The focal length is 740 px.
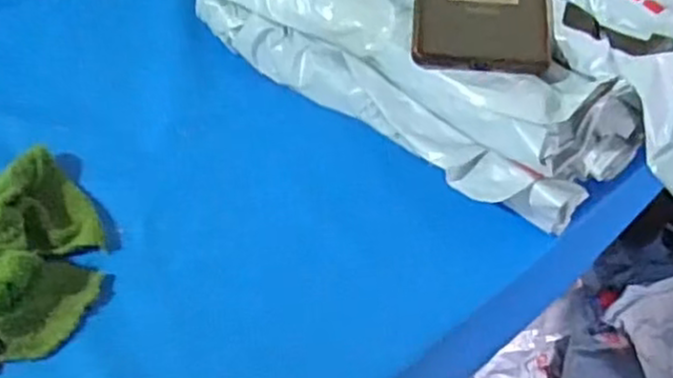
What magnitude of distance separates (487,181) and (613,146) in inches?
3.00

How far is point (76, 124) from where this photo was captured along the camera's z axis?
45.1 cm

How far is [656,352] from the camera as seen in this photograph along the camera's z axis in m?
0.816

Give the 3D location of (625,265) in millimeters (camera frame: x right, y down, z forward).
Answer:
(371, 98, 957)

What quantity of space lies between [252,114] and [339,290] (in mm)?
130

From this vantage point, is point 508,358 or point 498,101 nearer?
point 498,101

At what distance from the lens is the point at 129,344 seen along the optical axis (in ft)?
1.262

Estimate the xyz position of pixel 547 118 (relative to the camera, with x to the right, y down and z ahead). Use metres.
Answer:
(0.111, -0.037, 0.392)

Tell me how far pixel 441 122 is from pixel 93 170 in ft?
0.669

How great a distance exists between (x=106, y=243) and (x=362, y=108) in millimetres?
169

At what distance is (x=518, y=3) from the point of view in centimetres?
42.7

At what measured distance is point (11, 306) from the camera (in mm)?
373

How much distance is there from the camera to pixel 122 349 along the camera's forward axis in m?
0.383

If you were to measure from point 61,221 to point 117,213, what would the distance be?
0.030 m

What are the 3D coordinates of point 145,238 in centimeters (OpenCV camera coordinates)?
(-10.7, 2.8, 41.7)

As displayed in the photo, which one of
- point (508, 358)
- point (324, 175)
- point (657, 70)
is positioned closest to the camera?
point (657, 70)

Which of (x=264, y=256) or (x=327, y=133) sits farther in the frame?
(x=327, y=133)

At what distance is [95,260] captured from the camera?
0.403 meters

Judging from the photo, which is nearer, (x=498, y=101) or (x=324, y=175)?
(x=498, y=101)

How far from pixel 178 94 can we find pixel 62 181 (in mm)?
91

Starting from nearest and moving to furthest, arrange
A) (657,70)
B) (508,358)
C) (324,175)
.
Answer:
(657,70), (324,175), (508,358)

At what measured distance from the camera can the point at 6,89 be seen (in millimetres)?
461

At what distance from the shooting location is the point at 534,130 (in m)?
0.390
